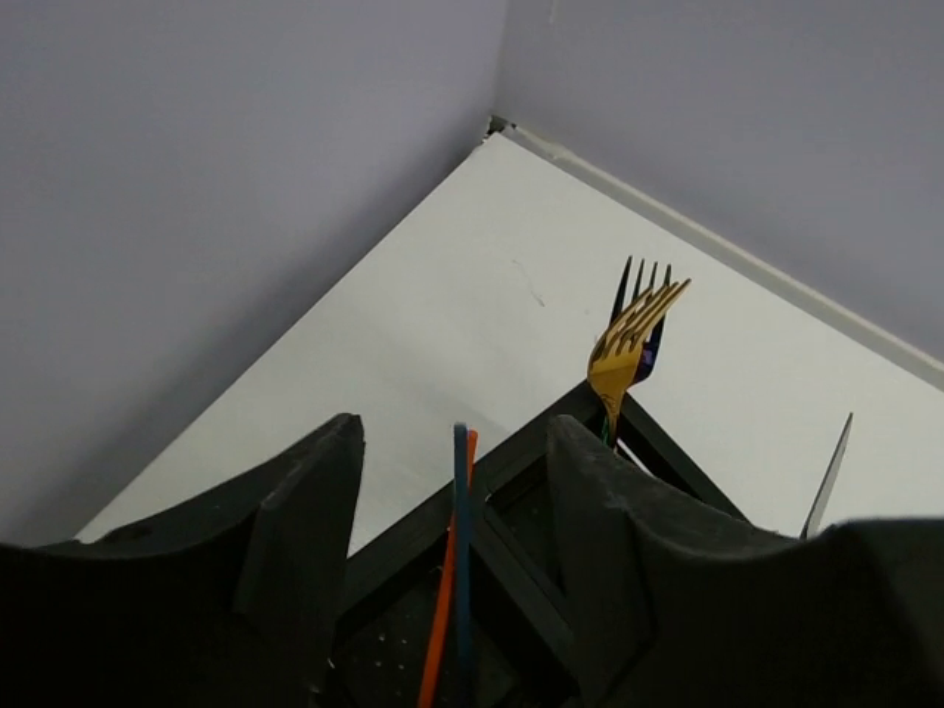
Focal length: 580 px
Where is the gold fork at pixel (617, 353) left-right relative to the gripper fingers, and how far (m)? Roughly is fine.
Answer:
right by 0.06
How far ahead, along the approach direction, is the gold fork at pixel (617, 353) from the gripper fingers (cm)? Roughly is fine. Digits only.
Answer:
7
